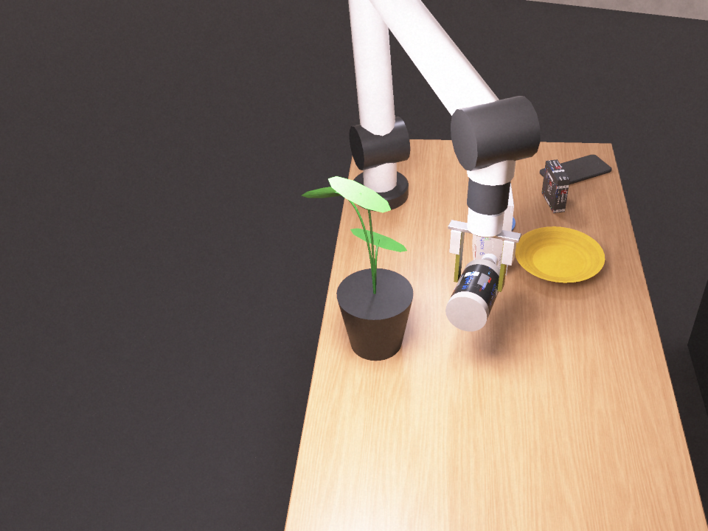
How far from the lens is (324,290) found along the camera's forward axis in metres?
2.654

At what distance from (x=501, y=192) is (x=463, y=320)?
0.741ft

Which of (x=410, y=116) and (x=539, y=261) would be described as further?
(x=410, y=116)

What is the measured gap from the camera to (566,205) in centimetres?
182.4

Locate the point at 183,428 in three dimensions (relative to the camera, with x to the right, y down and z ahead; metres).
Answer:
(-0.456, 0.436, 2.249)

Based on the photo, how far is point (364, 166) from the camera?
5.764 ft

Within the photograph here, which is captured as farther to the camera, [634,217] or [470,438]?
[634,217]

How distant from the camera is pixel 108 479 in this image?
2.133 meters

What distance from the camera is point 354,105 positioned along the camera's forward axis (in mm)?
3542

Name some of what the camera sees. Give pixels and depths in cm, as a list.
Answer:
- phone (583,168): 191.5 cm
- bottle (474,294): 136.7 cm

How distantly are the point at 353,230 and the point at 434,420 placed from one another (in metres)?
0.346

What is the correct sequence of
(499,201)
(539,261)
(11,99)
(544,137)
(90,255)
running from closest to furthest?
(499,201) < (539,261) < (90,255) < (544,137) < (11,99)

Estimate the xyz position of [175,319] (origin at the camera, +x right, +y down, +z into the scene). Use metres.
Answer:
(-0.547, 0.166, 2.575)

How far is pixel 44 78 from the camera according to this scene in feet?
12.560

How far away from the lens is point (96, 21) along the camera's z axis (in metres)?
4.286

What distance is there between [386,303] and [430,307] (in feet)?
0.613

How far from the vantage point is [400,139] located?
1751 mm

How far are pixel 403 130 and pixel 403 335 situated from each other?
1.593 ft
